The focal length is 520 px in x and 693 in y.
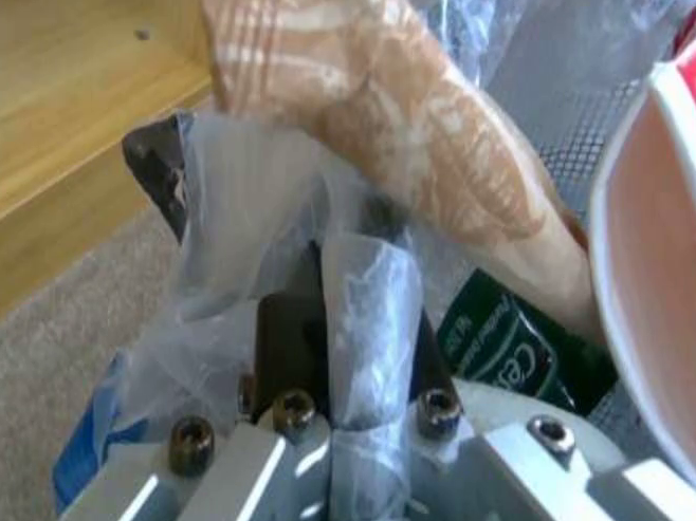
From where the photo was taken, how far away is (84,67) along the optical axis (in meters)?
0.412

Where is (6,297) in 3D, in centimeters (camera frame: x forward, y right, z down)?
(36.7, -26.3, 2.1)

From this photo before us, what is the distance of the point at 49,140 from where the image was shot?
1.195ft

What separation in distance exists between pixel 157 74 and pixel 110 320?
168 mm

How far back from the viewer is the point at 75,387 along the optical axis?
0.379 m

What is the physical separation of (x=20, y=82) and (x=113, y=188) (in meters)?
0.092

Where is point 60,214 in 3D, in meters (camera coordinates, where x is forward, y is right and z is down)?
(0.375, -0.222, -0.027)

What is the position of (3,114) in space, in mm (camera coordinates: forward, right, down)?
(358, -257, -82)

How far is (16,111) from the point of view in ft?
1.192

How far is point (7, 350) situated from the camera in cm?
36.9

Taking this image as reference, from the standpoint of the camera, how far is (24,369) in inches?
14.48

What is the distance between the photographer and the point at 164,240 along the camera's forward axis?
0.476m

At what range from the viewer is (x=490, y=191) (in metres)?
0.112

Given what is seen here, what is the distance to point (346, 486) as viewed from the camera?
0.098m
